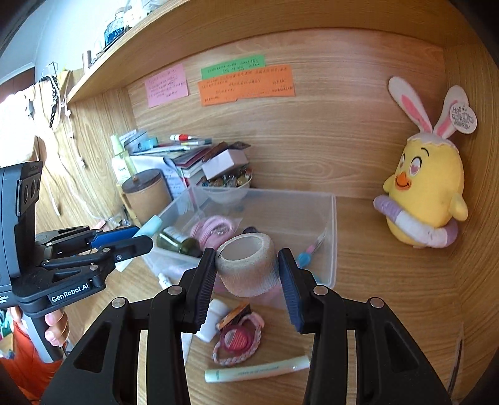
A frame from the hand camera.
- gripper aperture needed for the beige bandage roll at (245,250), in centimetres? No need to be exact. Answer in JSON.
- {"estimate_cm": 4}
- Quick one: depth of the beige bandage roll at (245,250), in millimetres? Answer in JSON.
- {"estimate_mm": 123}
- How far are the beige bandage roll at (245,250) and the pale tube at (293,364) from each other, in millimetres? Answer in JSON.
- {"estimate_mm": 139}
